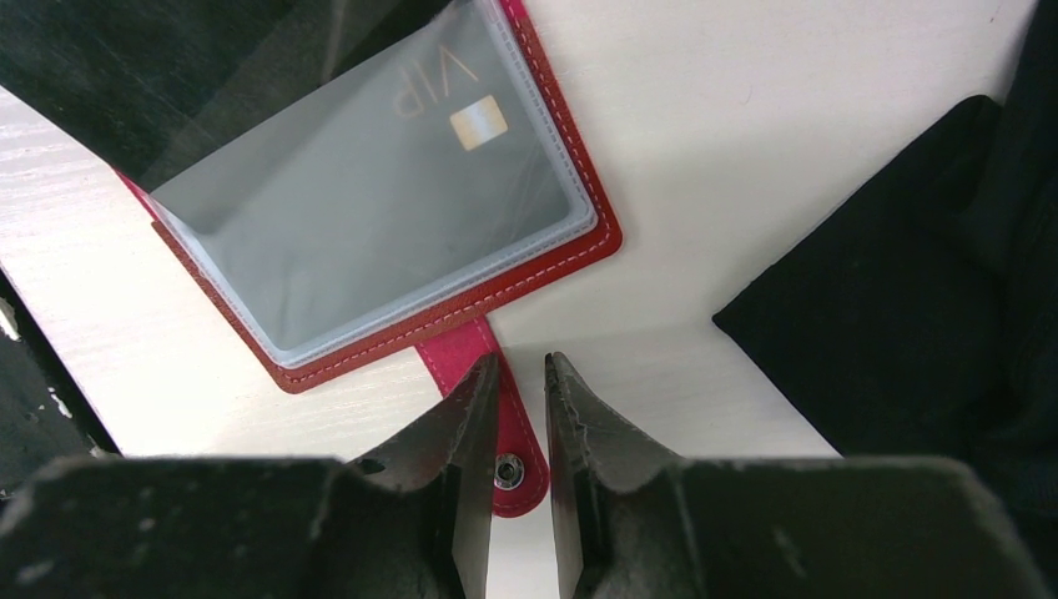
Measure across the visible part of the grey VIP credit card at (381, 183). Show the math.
True size ≈ 9.2 cm
Endpoints: (202, 270), (543, 105)
Apparent size = √((543 - 202)² + (270 - 105)²) = 379 px
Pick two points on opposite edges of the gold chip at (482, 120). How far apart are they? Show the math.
True size ≈ 1.1 cm
Endpoints: (456, 134), (501, 112)
Apparent size = √((501 - 456)² + (134 - 112)²) = 50 px
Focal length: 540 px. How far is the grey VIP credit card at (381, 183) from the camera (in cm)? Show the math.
Distance = focal length × true size / apparent size = 540 × 9.2 / 379 = 13.1 cm
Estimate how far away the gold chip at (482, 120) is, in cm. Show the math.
Distance = focal length × true size / apparent size = 540 × 1.1 / 50 = 11.9 cm
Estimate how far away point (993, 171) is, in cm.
11.6
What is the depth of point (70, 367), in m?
0.153
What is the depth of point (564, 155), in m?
0.122
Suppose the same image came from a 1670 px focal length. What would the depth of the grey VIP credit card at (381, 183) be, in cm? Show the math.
Distance = focal length × true size / apparent size = 1670 × 9.2 / 379 = 40.5 cm
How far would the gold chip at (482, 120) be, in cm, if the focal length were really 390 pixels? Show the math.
Distance = focal length × true size / apparent size = 390 × 1.1 / 50 = 8.6 cm
